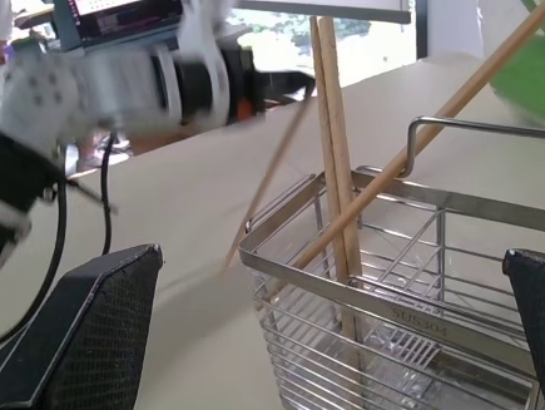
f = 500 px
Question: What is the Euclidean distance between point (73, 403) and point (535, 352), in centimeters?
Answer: 7.9 cm

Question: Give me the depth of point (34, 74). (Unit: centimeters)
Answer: 30.9 cm

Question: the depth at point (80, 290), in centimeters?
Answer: 7.1 cm

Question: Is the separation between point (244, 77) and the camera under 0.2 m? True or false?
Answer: false

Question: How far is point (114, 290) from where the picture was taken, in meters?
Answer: 0.075 m

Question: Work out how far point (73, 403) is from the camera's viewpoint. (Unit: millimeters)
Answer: 60 mm

